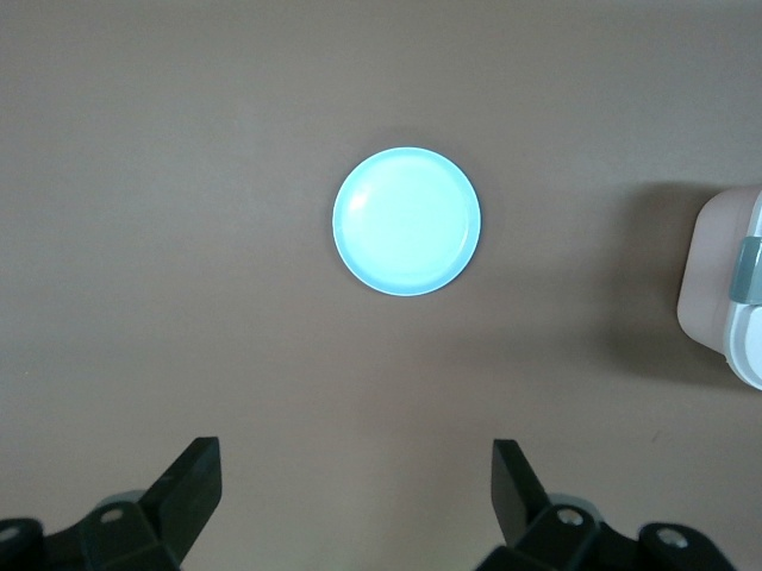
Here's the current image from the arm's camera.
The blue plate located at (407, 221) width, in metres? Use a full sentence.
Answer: In reality, the blue plate located at (407, 221) is 0.187 metres wide.
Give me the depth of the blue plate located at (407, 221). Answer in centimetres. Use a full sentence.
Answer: From the viewpoint of this photo, the blue plate located at (407, 221) is 58.9 centimetres away.
